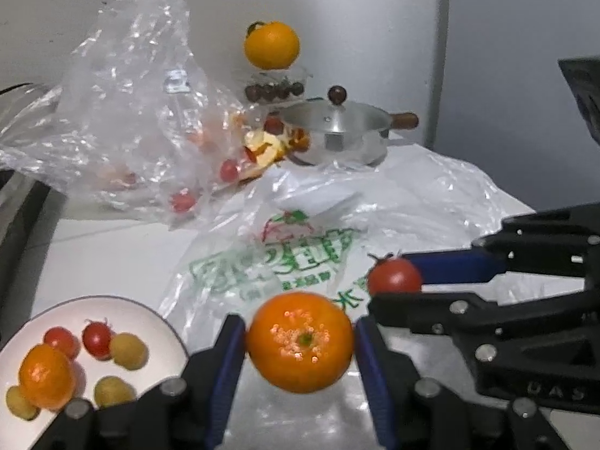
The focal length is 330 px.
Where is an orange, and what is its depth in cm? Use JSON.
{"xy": [271, 45], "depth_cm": 48.1}
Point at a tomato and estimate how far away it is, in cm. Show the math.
Pixel: (394, 274)
Edge pixels: (366, 278), (419, 273)
Apparent span = √((419 - 366)² + (278 - 273)²) = 53 px
Real span ≈ 2.7 cm
Depth = focal length × real span / apparent span = 330 × 2.7 / 53 = 16.8 cm
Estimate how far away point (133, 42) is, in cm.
27.0
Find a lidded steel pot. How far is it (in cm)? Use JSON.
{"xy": [338, 136], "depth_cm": 41.9}
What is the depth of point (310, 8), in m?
0.585
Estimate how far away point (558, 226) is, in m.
0.129
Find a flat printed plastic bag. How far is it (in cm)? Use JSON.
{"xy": [278, 267], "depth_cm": 29.7}
